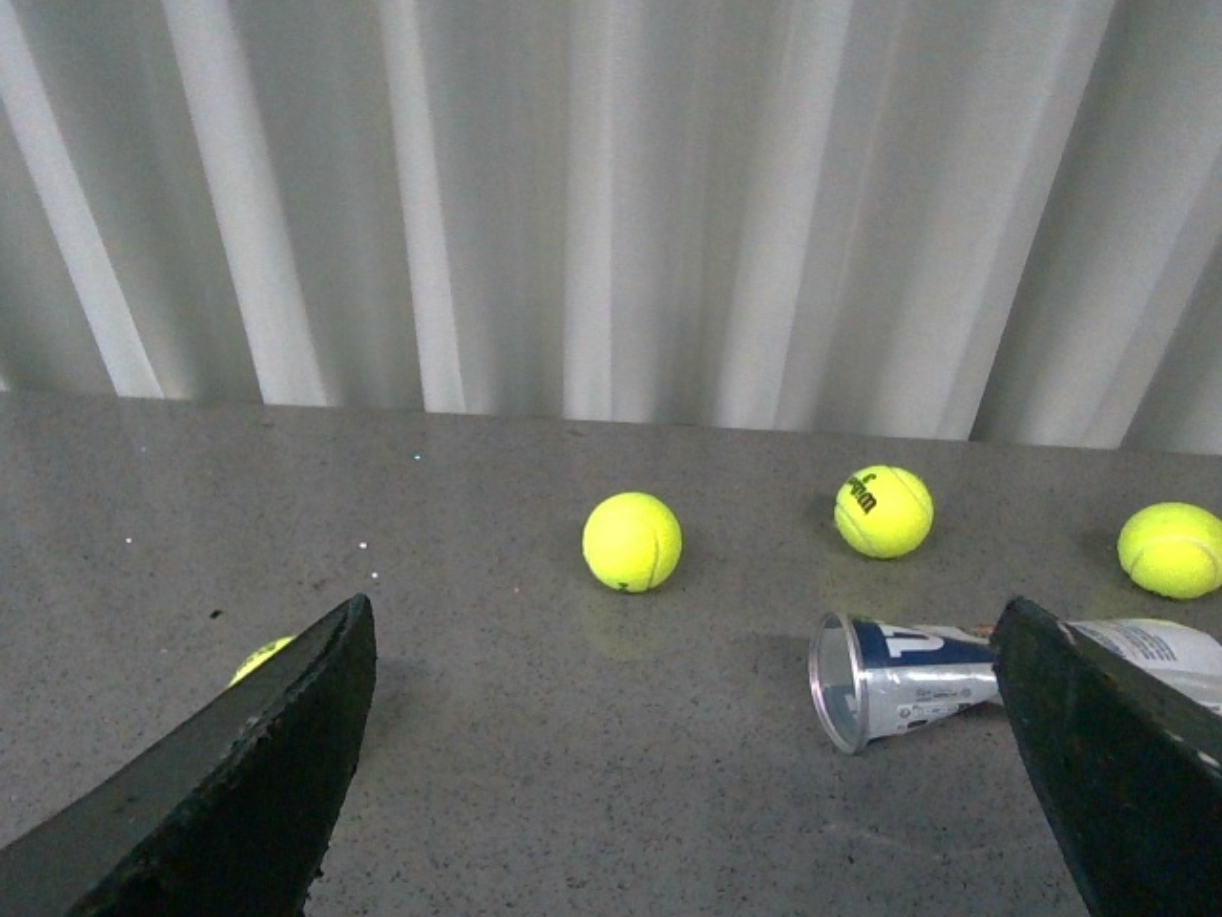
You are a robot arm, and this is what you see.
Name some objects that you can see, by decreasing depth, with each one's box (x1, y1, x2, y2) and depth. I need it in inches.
yellow tennis ball: [834, 466, 934, 560]; 21.3 in
yellow tennis ball: [1117, 502, 1222, 600]; 21.0 in
yellow tennis ball: [582, 493, 682, 592]; 19.6 in

